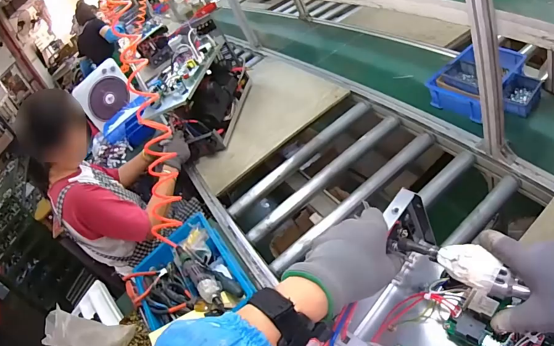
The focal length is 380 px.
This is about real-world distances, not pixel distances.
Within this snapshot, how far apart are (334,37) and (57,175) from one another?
1434 millimetres

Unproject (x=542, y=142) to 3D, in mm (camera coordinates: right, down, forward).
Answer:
(716, -91, 846)

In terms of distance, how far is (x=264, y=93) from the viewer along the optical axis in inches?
65.13

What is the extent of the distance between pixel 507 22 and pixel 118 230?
1242 mm

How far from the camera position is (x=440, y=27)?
1.440 m

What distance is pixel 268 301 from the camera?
0.295 metres

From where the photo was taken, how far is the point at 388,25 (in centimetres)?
165.5

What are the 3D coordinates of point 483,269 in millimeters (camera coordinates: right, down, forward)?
(194, 93, 315)

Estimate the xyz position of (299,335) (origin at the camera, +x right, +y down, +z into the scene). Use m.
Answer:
(0.014, 0.132, 0.289)

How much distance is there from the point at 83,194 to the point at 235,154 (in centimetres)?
58.2

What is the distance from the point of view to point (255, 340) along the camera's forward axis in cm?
26.6

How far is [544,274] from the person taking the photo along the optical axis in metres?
0.246

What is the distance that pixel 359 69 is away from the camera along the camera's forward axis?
1.469 metres

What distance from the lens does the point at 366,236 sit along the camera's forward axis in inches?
13.91

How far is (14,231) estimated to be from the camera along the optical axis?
87.90 inches
